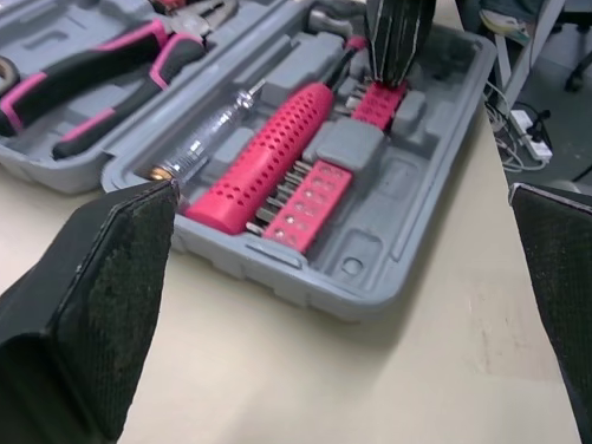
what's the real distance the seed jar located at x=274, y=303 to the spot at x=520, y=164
This photo doesn't show any seed jar.
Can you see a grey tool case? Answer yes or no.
yes
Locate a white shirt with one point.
No white shirt in view, so I can't say.
